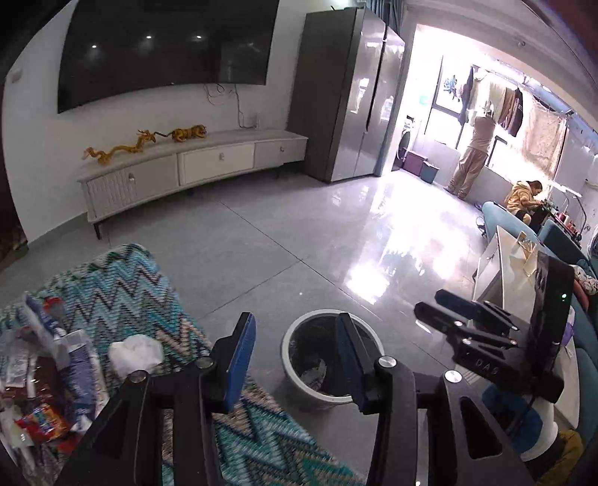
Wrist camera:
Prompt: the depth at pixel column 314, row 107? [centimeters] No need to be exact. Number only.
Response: 169

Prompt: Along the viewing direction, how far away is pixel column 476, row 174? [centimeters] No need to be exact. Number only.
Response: 242

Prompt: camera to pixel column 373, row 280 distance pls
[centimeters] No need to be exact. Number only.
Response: 109

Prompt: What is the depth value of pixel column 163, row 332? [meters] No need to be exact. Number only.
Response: 0.25

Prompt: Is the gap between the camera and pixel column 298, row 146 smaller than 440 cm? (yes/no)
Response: yes

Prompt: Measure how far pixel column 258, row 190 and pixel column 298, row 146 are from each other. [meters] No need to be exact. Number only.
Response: 0.59

